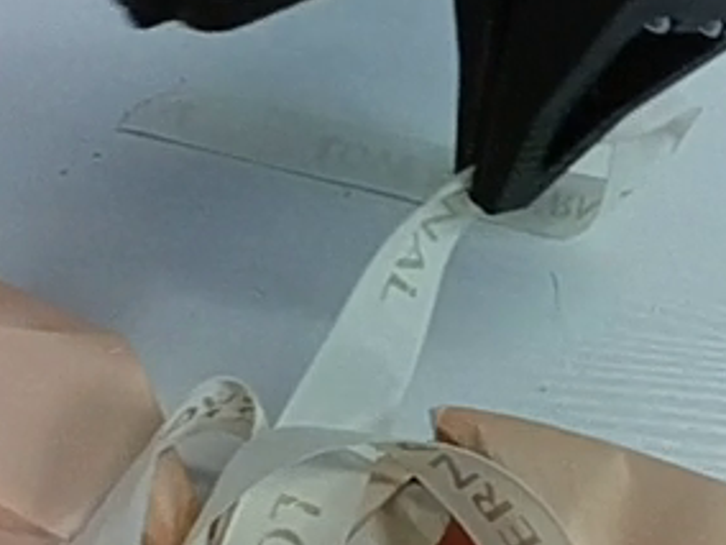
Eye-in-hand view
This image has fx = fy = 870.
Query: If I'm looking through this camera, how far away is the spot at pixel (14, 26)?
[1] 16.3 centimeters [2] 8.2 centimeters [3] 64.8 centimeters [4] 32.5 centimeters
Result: 4
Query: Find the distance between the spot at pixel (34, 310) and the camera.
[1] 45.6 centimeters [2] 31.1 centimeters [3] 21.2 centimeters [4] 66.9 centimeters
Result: 3
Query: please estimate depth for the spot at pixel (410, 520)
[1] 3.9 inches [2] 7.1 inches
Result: 2
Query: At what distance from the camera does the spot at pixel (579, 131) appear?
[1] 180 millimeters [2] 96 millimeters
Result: 1
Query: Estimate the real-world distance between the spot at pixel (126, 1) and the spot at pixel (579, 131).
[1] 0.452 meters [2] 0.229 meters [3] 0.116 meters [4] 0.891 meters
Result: 3
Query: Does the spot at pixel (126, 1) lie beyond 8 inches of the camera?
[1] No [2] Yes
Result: 1
